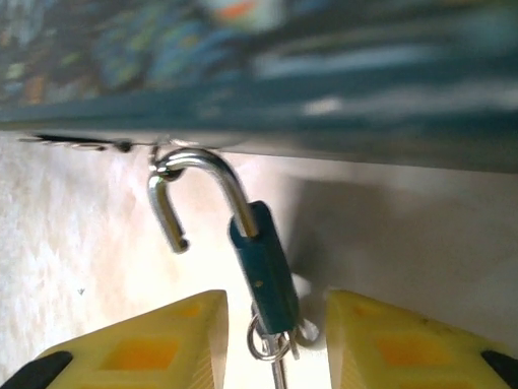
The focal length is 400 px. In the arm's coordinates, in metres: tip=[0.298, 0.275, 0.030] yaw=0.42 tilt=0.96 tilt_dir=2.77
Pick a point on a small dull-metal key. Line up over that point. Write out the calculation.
Small dull-metal key: pixel (276, 363)
Going straight down, the gripper lands at: (278, 309)
Offset right in the picture ≈ -0.017 m
Offset up in the picture ≈ -0.020 m
Picture right, in the arm's axes = (cos(yaw), sin(yaw)) = (cos(0.42), sin(0.42)) = (0.913, 0.408)
Picture up, in the arm's axes = (-sin(yaw), cos(yaw)) = (-0.408, 0.913)
Move = offset right × picture right + offset up × picture up = -0.017 × (0.913, 0.408) + (-0.020) × (-0.408, 0.913) = (-0.007, -0.025) m
Goal = tip + move = (0.298, 0.275) + (-0.007, -0.025) = (0.291, 0.250) m
Length of the move = √((-0.007)² + (-0.025)²) = 0.026 m
Lined up already (within 0.02 m)? 0.026 ≥ 0.02, so no
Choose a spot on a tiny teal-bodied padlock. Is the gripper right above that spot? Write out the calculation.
Tiny teal-bodied padlock: pixel (263, 269)
Going straight down, the gripper lands at: (278, 309)
Offset right in the picture ≈ 0.002 m
Offset up in the picture ≈ 0.010 m
Picture right, in the arm's axes = (cos(yaw), sin(yaw)) = (cos(0.42), sin(0.42)) = (0.913, 0.408)
Picture up, in the arm's axes = (-sin(yaw), cos(yaw)) = (-0.408, 0.913)
Move = offset right × picture right + offset up × picture up = 0.002 × (0.913, 0.408) + 0.010 × (-0.408, 0.913) = (-0.002, 0.010) m
Goal = tip + move = (0.298, 0.275) + (-0.002, 0.010) = (0.296, 0.285) m
Length of the move = √((-0.002)² + 0.010²) = 0.010 m
Lined up (within 0.02 m)? 0.010 < 0.02, so yes
